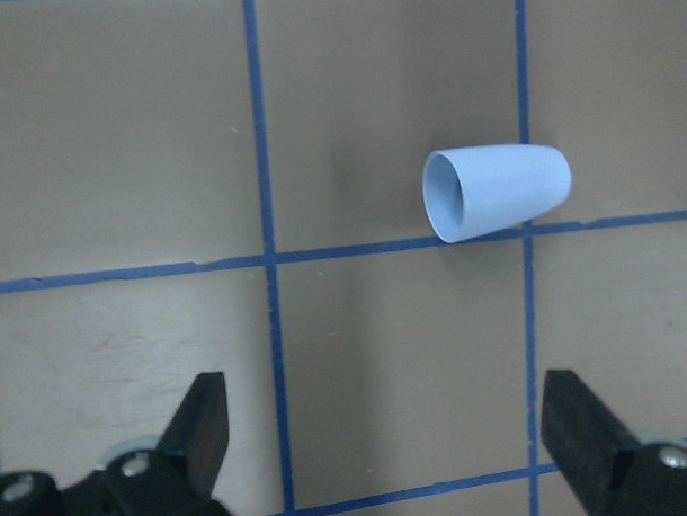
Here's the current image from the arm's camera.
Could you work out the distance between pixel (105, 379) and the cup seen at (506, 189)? roughly 14.5 inches
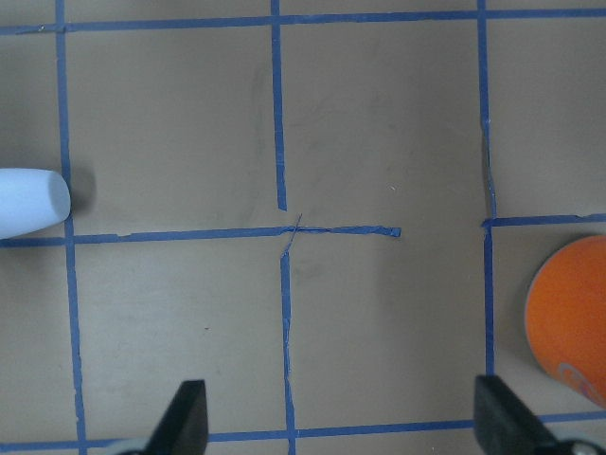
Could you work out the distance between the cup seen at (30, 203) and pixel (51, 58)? roughly 6.9 inches
